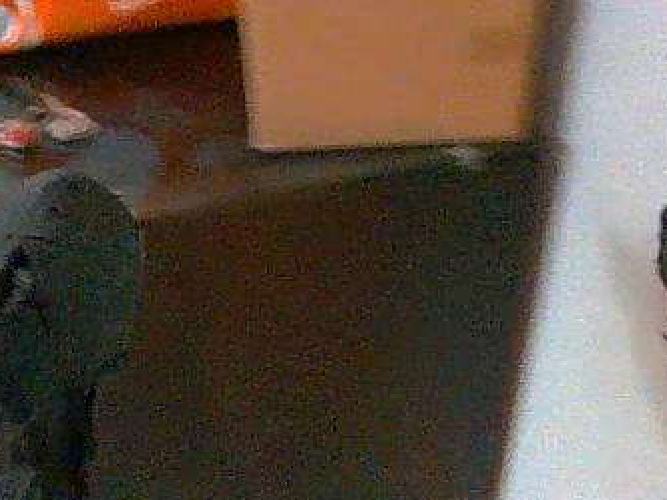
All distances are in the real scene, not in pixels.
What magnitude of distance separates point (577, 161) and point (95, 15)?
0.36 meters

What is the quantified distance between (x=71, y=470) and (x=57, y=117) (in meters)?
0.51

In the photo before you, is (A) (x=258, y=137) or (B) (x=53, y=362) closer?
(B) (x=53, y=362)

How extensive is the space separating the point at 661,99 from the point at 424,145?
0.15m

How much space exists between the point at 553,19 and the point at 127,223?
454mm

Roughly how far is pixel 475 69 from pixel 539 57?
0.04 m

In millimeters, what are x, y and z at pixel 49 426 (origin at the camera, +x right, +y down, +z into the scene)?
(-25, 15, 75)

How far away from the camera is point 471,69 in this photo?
0.47 metres

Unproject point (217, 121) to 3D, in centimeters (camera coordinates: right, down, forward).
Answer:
(-7.7, -8.6, 53.7)

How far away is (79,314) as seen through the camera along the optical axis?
0.08 metres

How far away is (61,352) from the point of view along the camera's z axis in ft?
0.26

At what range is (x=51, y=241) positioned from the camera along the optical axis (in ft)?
0.26

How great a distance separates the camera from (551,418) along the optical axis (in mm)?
654

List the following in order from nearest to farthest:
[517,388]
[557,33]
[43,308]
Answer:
[43,308], [557,33], [517,388]

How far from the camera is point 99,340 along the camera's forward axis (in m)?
0.09

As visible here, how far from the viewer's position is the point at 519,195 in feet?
1.75

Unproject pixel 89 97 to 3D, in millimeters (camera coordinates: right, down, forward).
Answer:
(-174, -109, 572)

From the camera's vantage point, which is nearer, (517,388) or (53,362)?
(53,362)

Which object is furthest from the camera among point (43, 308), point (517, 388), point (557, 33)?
point (517, 388)

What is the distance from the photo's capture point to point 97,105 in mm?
565

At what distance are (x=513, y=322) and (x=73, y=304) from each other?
571 millimetres

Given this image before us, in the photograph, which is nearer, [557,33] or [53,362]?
[53,362]

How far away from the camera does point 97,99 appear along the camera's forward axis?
1.867 feet
